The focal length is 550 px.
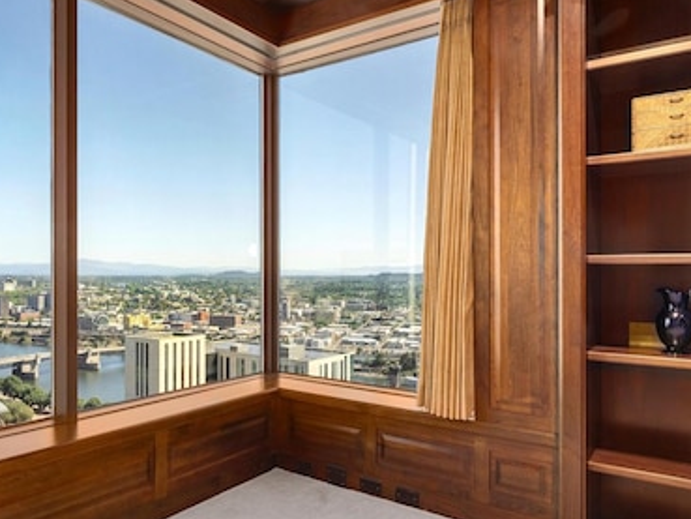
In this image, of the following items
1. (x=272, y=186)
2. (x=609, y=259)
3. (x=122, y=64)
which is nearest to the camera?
(x=609, y=259)

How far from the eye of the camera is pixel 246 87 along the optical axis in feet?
12.4

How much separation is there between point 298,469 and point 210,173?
193 centimetres

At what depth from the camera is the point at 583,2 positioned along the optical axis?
2.45 metres

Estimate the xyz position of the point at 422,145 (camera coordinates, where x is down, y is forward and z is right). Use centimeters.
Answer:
(-64, 329, 41)

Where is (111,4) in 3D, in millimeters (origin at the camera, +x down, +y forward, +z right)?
(-1312, 2756, -1212)

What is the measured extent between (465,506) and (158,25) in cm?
305

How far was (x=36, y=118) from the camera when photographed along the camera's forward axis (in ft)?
7.98

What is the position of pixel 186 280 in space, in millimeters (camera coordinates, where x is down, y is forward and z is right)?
(126, 3266, -978)

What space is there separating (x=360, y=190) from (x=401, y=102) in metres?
0.57

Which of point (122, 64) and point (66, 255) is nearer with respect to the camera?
point (66, 255)

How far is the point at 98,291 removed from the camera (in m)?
2.68

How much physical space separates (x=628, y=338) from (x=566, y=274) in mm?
499

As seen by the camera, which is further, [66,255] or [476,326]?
[476,326]

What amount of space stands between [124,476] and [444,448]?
1.60 meters

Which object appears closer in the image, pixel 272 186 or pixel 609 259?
pixel 609 259

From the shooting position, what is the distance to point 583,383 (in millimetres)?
2411

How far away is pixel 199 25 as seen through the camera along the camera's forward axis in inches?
126

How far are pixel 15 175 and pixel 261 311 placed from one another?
1.88m

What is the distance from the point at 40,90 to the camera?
2.45 meters

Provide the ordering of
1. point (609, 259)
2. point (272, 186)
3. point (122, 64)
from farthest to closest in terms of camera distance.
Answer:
1. point (272, 186)
2. point (122, 64)
3. point (609, 259)

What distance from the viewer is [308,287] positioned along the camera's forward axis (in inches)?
148

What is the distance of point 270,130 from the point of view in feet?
12.7
